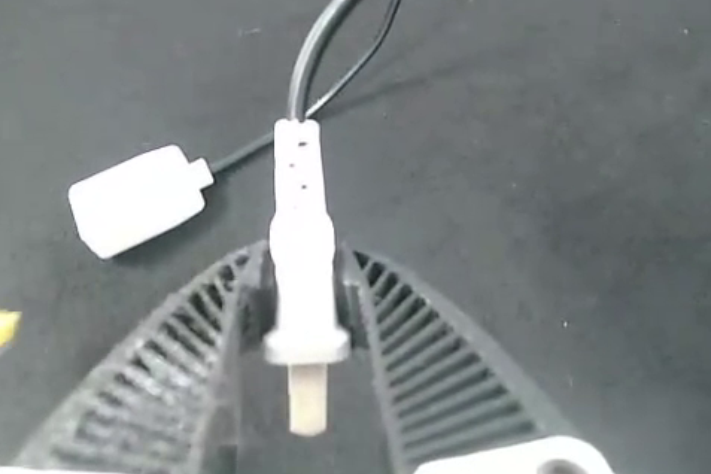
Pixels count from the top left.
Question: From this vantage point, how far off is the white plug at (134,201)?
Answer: About 27.3 cm.

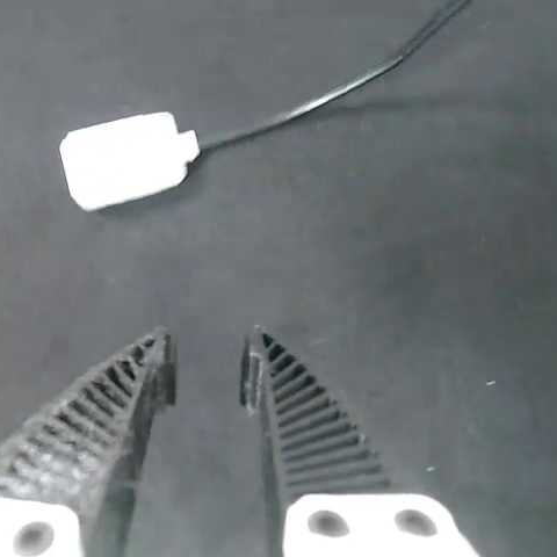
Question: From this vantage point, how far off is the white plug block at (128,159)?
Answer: About 22.4 cm.

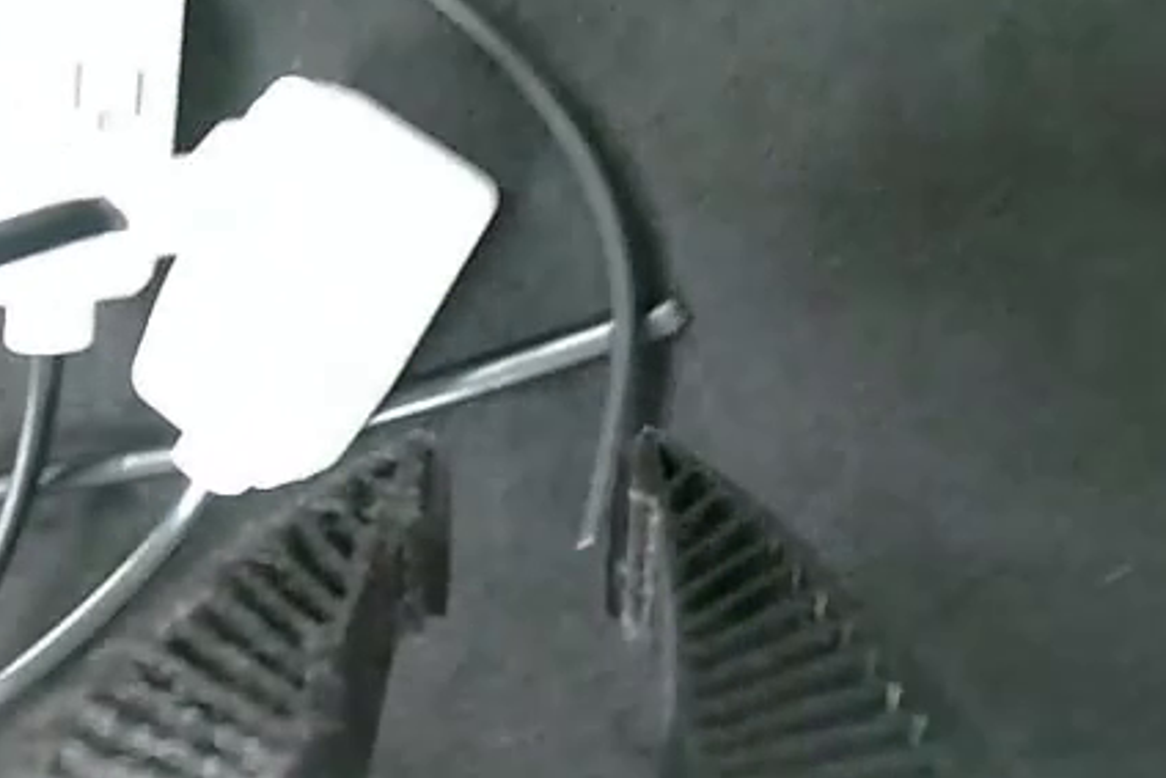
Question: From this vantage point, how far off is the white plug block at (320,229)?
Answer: About 15.8 cm.

